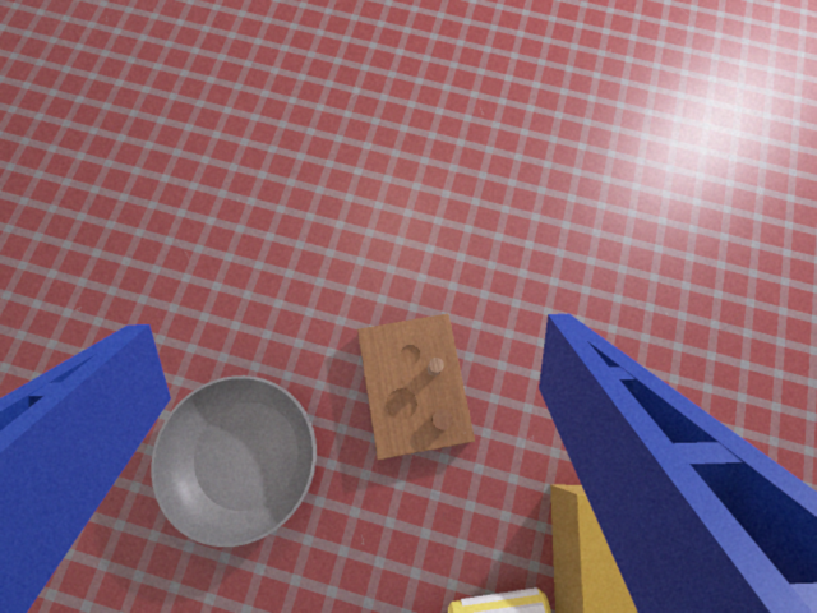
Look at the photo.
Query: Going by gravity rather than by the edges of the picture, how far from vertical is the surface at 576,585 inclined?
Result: approx. 1°
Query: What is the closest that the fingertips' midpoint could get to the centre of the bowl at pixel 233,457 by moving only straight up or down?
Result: approx. 0.117 meters
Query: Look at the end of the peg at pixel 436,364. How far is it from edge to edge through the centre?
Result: approx. 0.011 meters
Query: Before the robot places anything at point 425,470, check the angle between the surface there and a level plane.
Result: approx. 0°
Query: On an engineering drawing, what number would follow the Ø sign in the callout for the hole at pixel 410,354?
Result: approx. 0.016 meters
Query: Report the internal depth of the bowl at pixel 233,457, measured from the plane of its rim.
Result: approx. 0.027 meters
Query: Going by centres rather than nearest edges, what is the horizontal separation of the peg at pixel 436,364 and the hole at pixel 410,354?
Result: approx. 0.022 meters
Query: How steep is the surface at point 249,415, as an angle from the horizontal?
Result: approx. 0°
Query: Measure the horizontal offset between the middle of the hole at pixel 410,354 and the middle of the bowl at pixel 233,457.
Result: approx. 0.150 meters
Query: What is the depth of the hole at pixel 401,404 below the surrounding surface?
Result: approx. 0.003 meters
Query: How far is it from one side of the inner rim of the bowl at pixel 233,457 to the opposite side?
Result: approx. 0.114 meters
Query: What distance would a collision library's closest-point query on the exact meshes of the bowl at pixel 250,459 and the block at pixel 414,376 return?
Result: approx. 0.043 meters
